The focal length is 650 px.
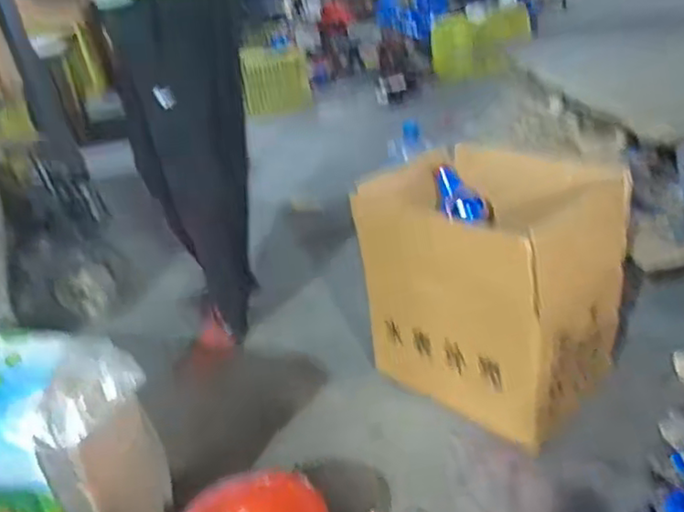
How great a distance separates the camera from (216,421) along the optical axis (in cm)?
132.9

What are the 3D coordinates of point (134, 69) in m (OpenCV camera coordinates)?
(-0.421, -0.380, 1.316)

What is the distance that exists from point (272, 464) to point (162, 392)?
4.951 feet

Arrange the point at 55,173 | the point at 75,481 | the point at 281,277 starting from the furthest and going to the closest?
the point at 281,277 > the point at 55,173 > the point at 75,481

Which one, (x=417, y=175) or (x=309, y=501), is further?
(x=417, y=175)

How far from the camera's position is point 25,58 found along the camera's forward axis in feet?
5.325

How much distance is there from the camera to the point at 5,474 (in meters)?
0.857

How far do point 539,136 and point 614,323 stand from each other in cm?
62.6

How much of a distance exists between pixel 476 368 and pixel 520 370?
0.313 ft

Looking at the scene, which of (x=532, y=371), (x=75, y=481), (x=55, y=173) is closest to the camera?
(x=75, y=481)

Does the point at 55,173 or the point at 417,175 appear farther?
the point at 55,173

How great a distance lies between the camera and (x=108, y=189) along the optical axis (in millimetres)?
2406

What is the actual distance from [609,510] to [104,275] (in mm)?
1444

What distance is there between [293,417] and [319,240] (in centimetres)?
87.9

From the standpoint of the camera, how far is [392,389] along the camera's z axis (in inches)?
52.47

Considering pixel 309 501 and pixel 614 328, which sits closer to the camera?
pixel 309 501

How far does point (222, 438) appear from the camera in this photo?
4.258ft

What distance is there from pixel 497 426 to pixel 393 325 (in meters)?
0.286

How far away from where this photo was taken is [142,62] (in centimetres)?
128.3

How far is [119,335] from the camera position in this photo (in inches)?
100.33

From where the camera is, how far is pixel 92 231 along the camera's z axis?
5.891ft

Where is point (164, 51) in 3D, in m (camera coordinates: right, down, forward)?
(-0.345, -0.396, 1.255)

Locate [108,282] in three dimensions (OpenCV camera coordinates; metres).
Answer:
(-0.693, 0.077, 1.921)
